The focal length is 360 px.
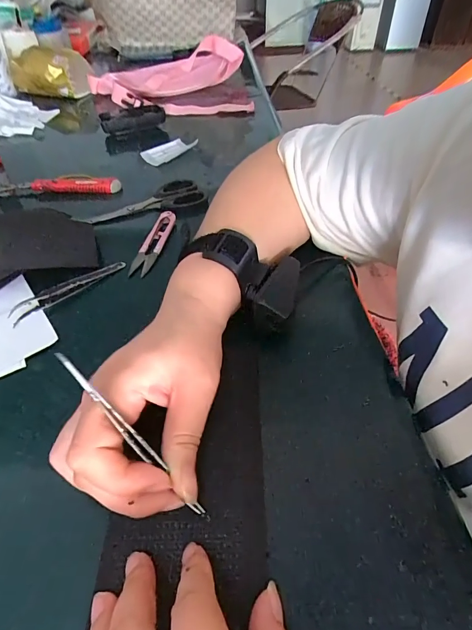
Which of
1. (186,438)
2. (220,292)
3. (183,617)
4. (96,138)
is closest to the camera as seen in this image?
(183,617)

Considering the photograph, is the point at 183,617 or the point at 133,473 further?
the point at 133,473

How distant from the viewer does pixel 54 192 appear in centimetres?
47.4

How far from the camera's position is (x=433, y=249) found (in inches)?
9.19

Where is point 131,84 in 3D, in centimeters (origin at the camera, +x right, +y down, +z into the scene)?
(-21.1, -46.6, 72.8)

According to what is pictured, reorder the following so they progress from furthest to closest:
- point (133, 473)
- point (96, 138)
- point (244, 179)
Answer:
point (96, 138) → point (244, 179) → point (133, 473)

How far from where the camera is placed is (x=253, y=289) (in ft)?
0.934

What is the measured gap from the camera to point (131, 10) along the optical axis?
2.895 feet

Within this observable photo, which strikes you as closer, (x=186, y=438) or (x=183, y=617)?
(x=183, y=617)

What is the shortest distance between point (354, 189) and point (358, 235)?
0.038m

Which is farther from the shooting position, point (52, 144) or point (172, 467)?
point (52, 144)

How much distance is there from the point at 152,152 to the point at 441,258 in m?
0.443

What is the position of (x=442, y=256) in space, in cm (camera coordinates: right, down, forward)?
(13.2, -3.7, 23.1)

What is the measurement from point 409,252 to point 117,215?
0.322m

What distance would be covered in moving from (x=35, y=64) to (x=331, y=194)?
716 millimetres

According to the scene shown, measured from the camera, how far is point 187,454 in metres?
0.193

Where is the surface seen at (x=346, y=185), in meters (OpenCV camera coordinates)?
(0.090, -0.105, 0.294)

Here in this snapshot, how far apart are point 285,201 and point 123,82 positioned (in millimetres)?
607

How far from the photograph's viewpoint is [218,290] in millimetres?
258

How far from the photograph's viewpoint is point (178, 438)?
19.4 cm

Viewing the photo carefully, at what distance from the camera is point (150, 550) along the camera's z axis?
191 mm

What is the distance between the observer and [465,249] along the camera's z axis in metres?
0.222

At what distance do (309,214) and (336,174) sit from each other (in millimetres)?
39
